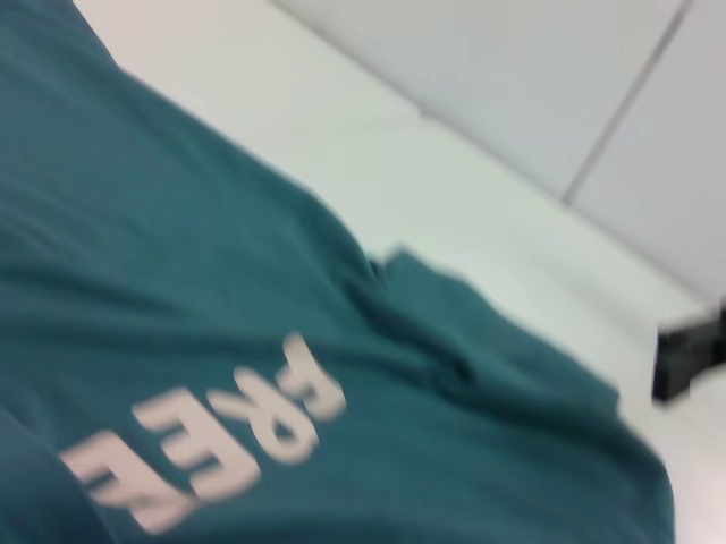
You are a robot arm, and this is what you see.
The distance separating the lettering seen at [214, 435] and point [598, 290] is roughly 44cm.
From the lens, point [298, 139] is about 62cm away.
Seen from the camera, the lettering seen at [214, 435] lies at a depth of 31cm.
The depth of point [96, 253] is 37cm.
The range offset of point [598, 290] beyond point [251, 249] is 20cm.
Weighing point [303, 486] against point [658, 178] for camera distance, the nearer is point [303, 486].
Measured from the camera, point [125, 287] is 35cm away.
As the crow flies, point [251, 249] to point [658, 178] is 49cm.
